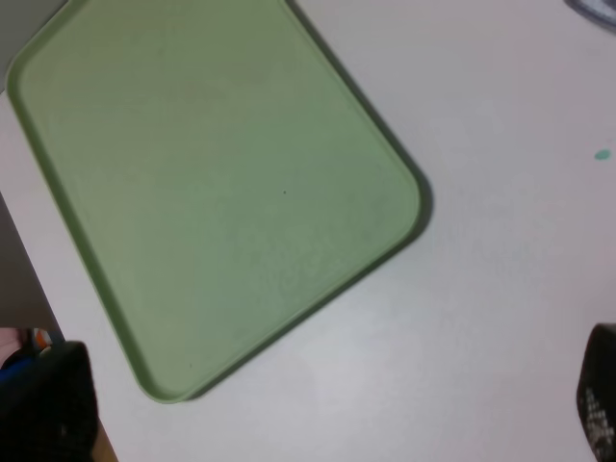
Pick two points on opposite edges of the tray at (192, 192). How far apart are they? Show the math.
Real span ≈ 27.2 cm
Edges: (75, 242), (333, 54)
Apparent span = √((333 − 75)² + (242 − 54)²) = 319 px
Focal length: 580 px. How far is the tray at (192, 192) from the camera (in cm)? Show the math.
Depth = focal length × real span / apparent span = 580 × 27.2 / 319 = 49.5 cm
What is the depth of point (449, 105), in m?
0.407
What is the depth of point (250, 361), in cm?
43.8
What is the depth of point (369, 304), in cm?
40.9
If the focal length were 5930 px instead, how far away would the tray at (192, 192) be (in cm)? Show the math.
Depth = focal length × real span / apparent span = 5930 × 27.2 / 319 = 505.6 cm
